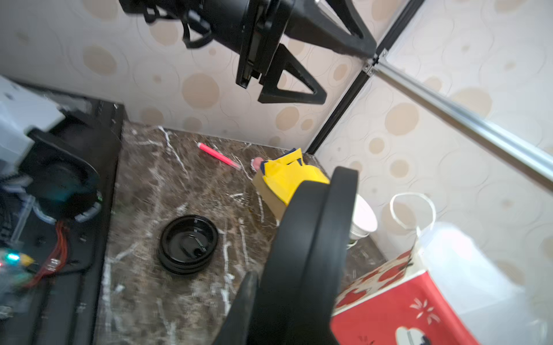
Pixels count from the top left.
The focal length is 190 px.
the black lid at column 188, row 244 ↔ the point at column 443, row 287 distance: 45.1 cm
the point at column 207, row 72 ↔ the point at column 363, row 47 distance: 49.9 cm
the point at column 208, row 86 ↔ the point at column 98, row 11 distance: 25.0 cm
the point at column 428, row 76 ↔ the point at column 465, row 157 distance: 25.7 cm
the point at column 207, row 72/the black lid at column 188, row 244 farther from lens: the point at column 207, row 72
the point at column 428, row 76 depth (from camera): 60.3 cm
